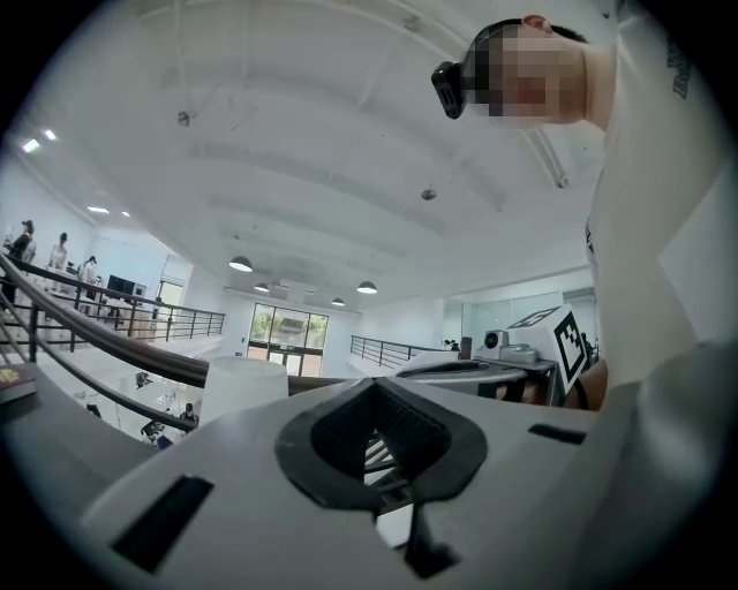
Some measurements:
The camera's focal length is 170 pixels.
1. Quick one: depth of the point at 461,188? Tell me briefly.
It's 8 ft away.
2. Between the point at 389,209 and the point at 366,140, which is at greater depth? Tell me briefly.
I'd go with the point at 389,209.
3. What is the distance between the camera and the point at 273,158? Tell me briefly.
About 8 ft from the camera.
